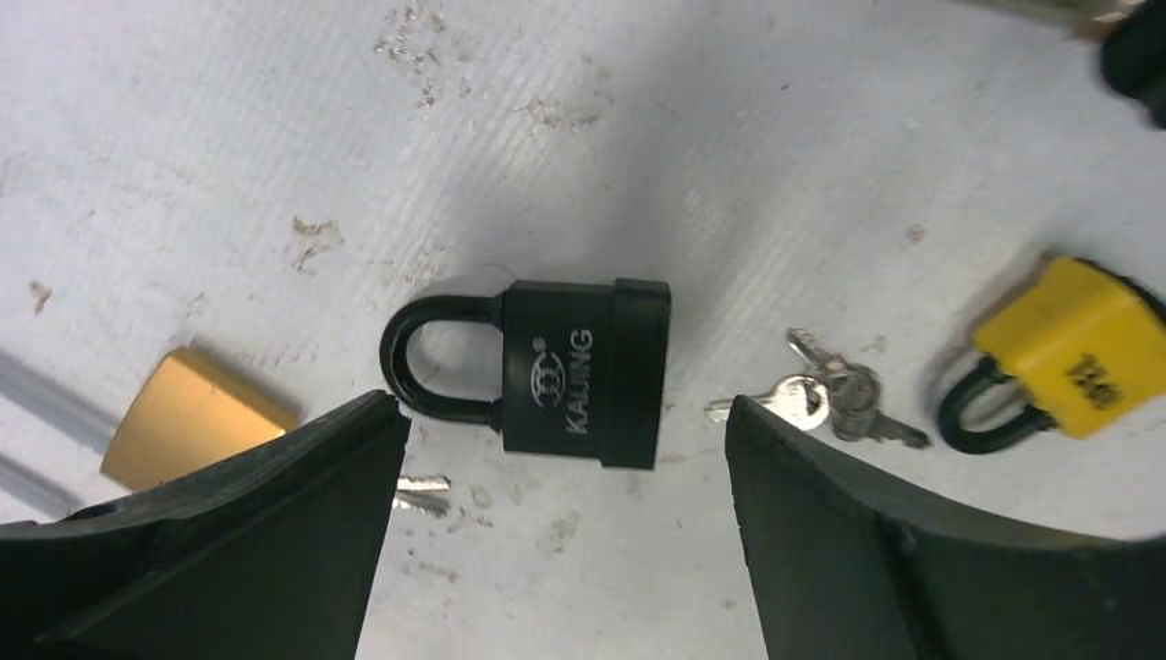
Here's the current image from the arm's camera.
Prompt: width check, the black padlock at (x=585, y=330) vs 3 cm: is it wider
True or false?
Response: true

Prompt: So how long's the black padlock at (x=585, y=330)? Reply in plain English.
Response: The longest measurement of the black padlock at (x=585, y=330) is around 8.9 cm.

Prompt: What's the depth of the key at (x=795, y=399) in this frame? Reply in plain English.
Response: Relative to the camera, the key at (x=795, y=399) sits at a depth of 20.0 cm.

